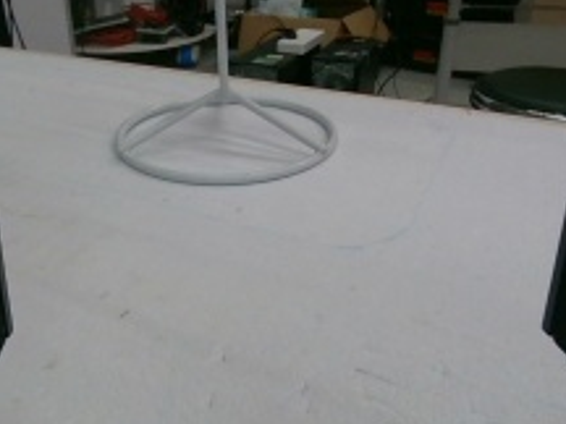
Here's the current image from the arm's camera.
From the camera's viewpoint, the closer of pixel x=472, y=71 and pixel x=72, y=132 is pixel x=72, y=132.
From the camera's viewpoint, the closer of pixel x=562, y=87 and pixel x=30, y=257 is pixel x=30, y=257.
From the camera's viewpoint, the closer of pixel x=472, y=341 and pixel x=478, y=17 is pixel x=472, y=341.
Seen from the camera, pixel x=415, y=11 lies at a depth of 2.62 meters.
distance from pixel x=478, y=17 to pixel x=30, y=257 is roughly 2.61 meters
